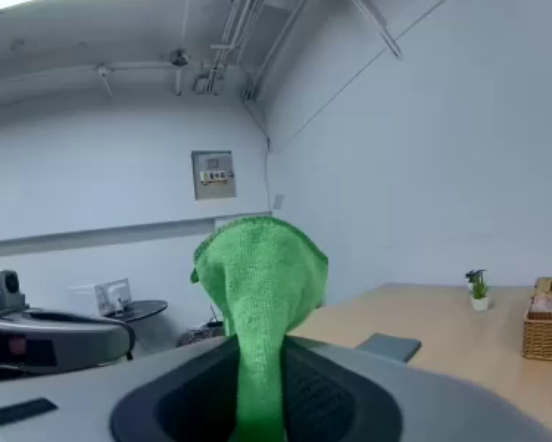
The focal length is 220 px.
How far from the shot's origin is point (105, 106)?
1.958 metres

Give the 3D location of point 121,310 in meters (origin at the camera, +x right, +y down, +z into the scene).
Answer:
(-1.181, 0.688, 1.399)

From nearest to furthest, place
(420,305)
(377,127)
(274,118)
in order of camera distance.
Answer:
1. (420,305)
2. (377,127)
3. (274,118)

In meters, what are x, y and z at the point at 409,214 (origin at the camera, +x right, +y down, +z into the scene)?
(0.770, -0.040, 1.179)

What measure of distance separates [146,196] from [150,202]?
7.9 centimetres

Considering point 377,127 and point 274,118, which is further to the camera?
point 274,118

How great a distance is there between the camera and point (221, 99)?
2602mm

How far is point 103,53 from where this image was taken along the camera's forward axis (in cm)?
152.8

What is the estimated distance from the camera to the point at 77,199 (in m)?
1.732

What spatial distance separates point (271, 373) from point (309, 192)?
2020 mm

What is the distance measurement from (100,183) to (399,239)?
265.3cm

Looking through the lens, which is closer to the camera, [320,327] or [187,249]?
[320,327]

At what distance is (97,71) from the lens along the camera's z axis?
1588 mm

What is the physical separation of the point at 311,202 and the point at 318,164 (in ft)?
1.188

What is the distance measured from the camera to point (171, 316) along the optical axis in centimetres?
202.6

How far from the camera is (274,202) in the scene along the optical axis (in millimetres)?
2591

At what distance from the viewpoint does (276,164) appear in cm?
261.1

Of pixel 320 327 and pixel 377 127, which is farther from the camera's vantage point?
pixel 377 127

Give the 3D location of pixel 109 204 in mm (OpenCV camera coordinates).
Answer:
(-1666, -178, 1878)

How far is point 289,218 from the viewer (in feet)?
8.016

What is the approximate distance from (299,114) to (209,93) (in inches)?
52.37

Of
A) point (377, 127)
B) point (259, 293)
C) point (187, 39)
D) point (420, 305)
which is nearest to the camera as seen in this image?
point (259, 293)

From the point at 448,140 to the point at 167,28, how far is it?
8.011 feet
